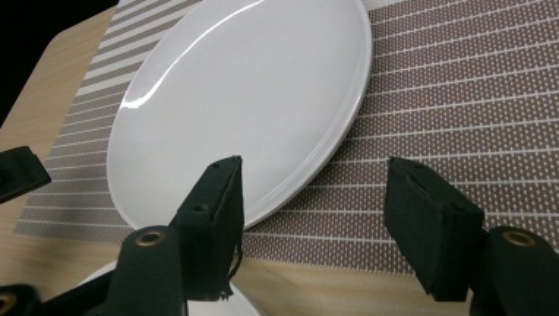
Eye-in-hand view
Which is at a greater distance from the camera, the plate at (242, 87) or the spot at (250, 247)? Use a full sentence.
Checking the plate at (242, 87) against the spot at (250, 247), the farther from the camera turns out to be the plate at (242, 87).

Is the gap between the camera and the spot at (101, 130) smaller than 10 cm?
No

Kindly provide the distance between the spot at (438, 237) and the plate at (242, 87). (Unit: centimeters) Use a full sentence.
A string stretched from the spot at (438, 237) to the plate at (242, 87) would measure 17.2 cm.

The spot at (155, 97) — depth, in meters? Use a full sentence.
The spot at (155, 97) lies at roughly 0.258 m from the camera.

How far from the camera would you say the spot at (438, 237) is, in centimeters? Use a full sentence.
The distance between the lens and the spot at (438, 237) is 6.9 cm.

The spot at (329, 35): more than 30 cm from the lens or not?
No

